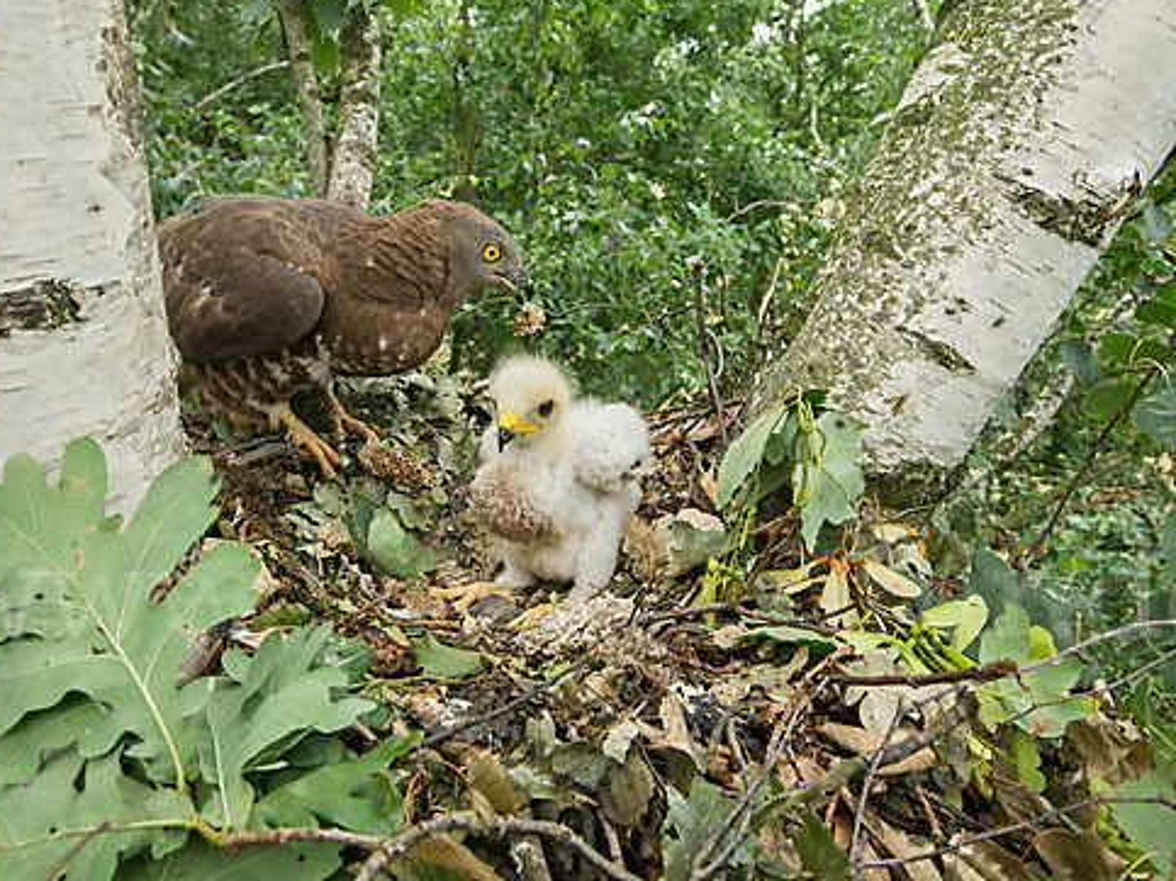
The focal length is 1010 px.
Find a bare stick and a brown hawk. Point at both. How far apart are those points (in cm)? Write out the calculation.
Bare stick: at (1126, 412), depth ≈ 80.8 cm
Brown hawk: at (317, 298), depth ≈ 101.5 cm
Gap in the image plane ≈ 70.9 cm
Depth gap = 101.5 − 80.8 = 20.7 cm
Distance = √(gap in the image plane² + depth gap²) = √(70.9² + 20.7²) = 73.9 cm
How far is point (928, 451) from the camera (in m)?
0.74
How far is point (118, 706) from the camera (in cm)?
46.8
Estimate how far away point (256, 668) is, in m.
0.51
